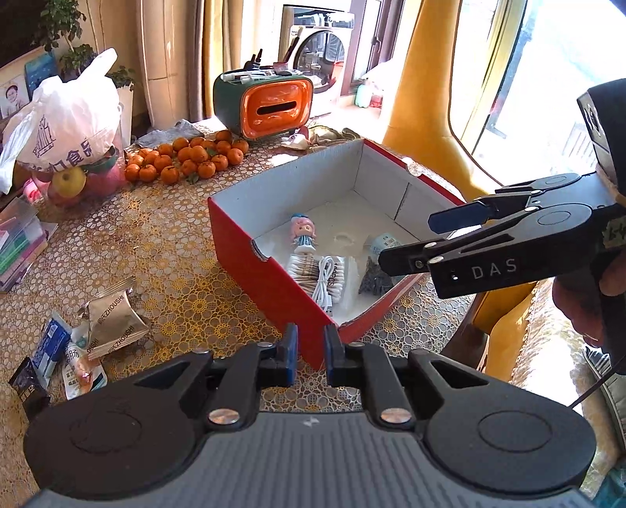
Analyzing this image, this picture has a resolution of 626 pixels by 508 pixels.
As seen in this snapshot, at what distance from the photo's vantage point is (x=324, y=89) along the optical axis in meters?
1.83

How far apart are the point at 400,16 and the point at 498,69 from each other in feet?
6.49

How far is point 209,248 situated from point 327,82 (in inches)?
76.66

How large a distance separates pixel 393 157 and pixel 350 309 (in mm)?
241

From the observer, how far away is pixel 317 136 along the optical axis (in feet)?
1.88

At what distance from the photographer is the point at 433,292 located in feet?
1.31

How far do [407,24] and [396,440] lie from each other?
2.94 m

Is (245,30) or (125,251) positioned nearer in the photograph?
(125,251)

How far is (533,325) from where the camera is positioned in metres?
0.53

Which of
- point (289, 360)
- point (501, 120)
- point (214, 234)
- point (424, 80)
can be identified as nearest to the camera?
point (289, 360)

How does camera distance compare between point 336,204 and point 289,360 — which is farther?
point 336,204

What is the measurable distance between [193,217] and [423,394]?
1.446 feet

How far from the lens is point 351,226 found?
1.503ft

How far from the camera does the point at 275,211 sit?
1.350 feet

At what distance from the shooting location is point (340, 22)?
147.1cm

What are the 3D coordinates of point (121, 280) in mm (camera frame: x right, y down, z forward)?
(-246, 25, 325)

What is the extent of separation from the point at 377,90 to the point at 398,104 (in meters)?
1.82

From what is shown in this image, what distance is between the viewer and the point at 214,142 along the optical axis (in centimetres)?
54.4

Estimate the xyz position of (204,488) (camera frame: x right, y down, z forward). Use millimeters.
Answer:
(-19, 40, 37)

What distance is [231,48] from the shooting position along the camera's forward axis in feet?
3.94

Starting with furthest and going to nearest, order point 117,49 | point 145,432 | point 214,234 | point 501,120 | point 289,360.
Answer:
point 501,120 > point 117,49 > point 214,234 > point 289,360 > point 145,432

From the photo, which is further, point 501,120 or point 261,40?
point 501,120

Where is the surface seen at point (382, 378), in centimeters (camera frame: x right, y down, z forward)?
(2.0, 3.3, 7.6)
